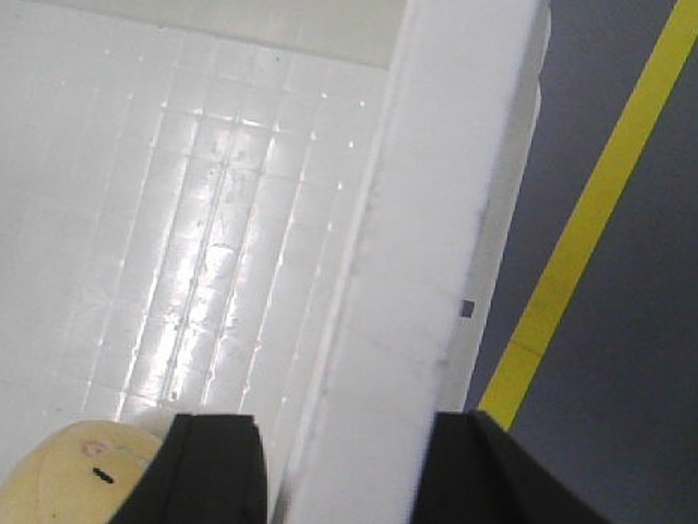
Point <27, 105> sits 36.1cm from the camera.
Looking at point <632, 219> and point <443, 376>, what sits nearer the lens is point <443, 376>.
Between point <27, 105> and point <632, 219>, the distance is 96.7cm.
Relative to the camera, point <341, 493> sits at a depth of 8.1cm.
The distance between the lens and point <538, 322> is 117.3cm.
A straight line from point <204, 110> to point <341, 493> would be 28.2cm long.
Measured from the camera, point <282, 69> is 33.6cm away.
